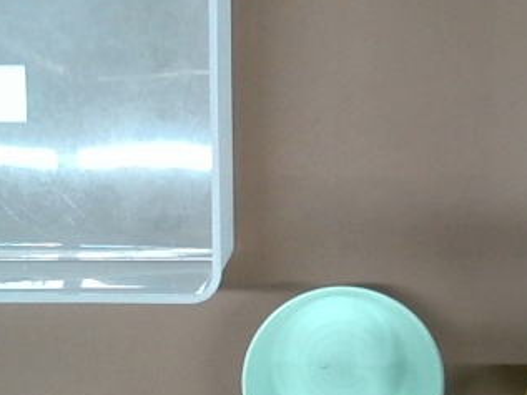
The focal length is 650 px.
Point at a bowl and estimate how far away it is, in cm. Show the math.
Pixel: (341, 382)
Edges: (241, 383), (444, 383)
Apparent span = 444 - 241 = 203 px
Real span ≈ 12.4 cm
Depth = focal length · real span / apparent span = 650 · 12.4 / 203 = 39.7 cm
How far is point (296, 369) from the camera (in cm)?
42.6
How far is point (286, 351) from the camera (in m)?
0.424
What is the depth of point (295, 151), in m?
0.414
